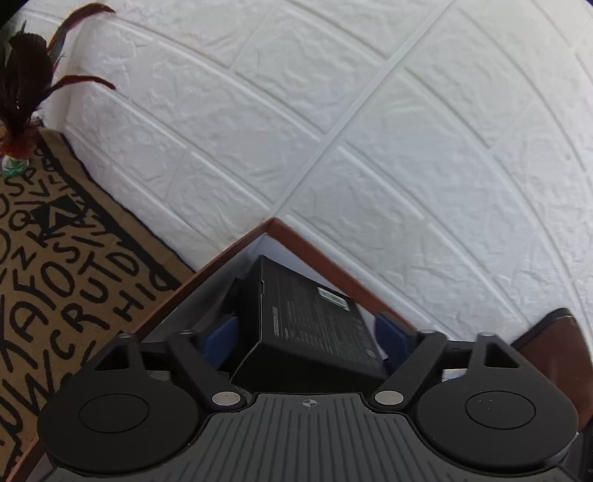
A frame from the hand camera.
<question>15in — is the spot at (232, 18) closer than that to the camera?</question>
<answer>Yes</answer>
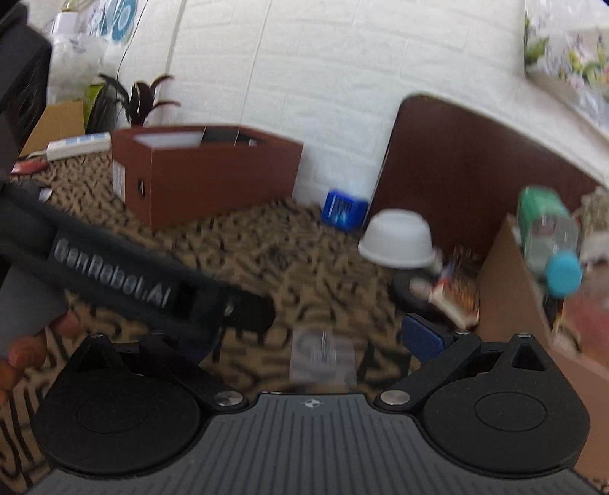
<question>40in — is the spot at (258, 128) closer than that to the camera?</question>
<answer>Yes</answer>
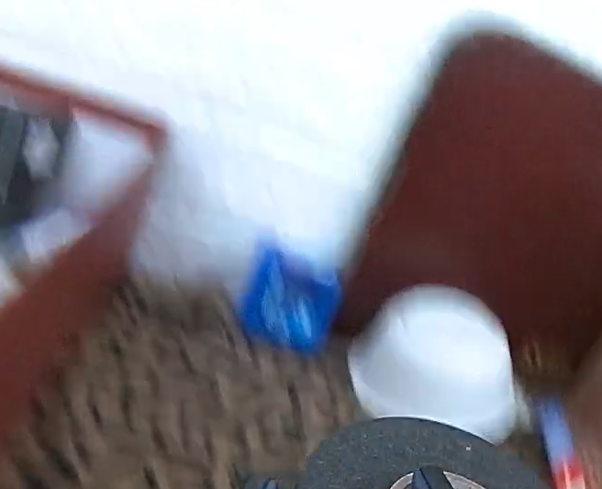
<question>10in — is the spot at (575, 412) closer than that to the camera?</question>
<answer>No</answer>
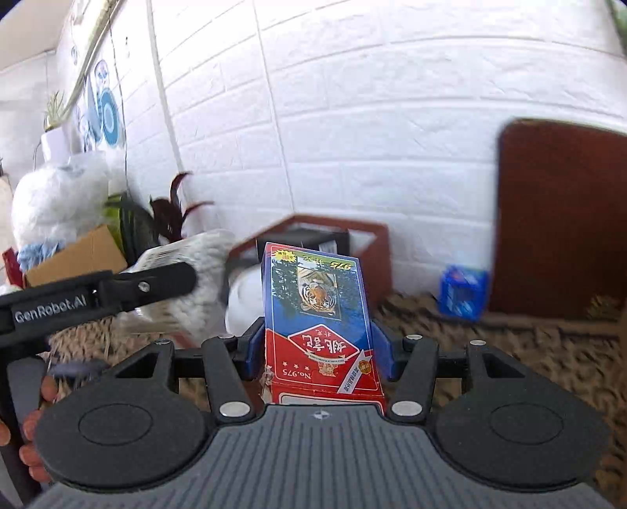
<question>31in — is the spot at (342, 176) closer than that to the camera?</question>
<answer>Yes</answer>
